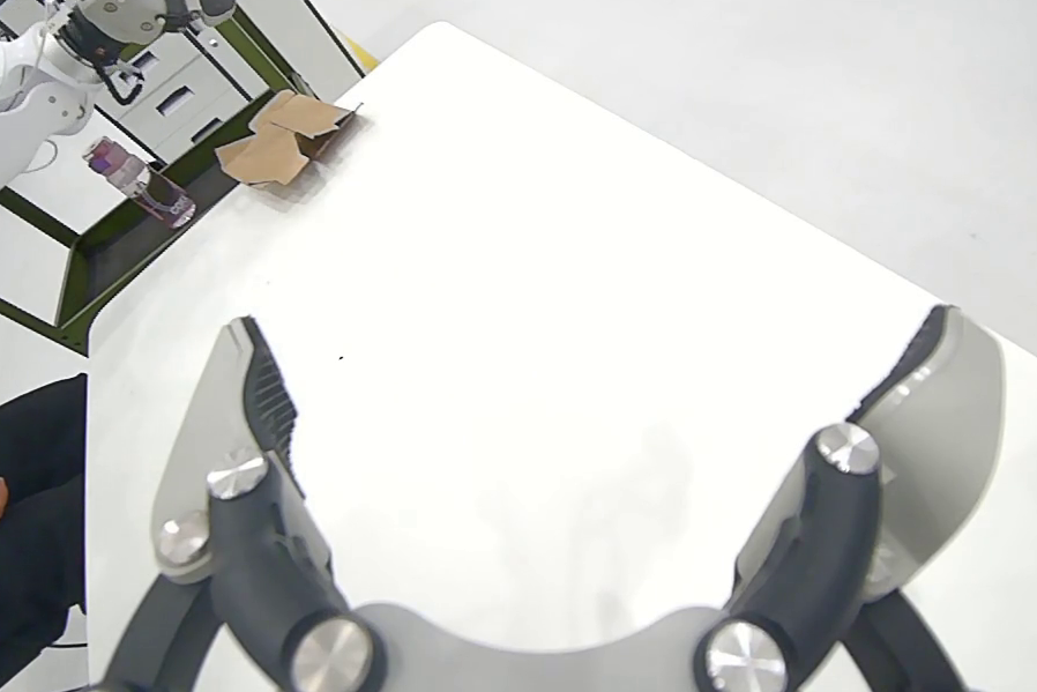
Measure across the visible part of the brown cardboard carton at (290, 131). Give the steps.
Actual size ≈ 13.3 cm
Edges: (238, 179), (322, 102)
Size in pixels = √((322 - 238)² + (179 - 102)²) = 114 px
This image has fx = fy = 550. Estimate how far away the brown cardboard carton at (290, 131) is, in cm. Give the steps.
Distance from the camera = focal length × actual size / size in pixels = 550 × 13.3 / 114 = 64.2 cm
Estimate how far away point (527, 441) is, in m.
0.34
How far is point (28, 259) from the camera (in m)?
2.35
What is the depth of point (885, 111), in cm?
112.8
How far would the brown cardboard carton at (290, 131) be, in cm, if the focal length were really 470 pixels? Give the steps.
Distance from the camera = focal length × actual size / size in pixels = 470 × 13.3 / 114 = 54.8 cm
